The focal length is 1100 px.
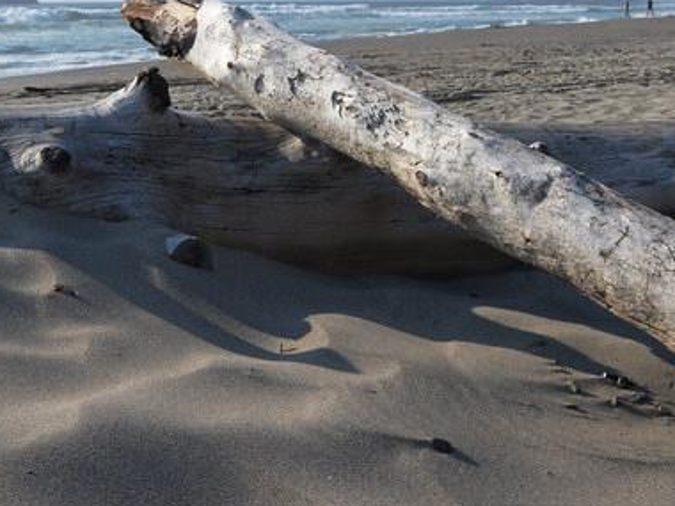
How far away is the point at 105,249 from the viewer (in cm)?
311

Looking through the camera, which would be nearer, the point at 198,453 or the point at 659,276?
the point at 198,453

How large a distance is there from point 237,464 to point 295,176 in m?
1.68

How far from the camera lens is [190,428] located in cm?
213

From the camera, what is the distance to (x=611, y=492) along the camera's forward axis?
84.2 inches

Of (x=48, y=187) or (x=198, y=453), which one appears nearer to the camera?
(x=198, y=453)

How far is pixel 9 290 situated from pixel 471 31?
846 inches

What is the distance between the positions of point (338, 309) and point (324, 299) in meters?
0.09

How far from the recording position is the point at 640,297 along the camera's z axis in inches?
102

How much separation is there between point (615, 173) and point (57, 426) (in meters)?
2.37

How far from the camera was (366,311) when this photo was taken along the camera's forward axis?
3168 mm

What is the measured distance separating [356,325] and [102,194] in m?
0.96

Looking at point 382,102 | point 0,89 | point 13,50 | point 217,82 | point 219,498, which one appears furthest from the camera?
point 13,50

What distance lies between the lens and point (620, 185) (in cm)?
379

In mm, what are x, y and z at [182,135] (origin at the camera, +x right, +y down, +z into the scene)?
(-500, -383, 3606)

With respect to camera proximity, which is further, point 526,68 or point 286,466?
point 526,68

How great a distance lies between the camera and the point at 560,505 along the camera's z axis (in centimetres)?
206

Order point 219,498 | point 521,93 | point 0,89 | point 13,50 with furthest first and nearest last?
point 13,50
point 0,89
point 521,93
point 219,498

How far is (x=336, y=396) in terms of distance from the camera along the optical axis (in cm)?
238

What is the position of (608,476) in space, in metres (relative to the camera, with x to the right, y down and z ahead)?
(0.55, 0.45, 2.21)

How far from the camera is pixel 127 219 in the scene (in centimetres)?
335

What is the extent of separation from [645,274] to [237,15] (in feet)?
6.82

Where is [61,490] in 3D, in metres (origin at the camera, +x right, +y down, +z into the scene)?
(-0.45, 0.39, 1.89)
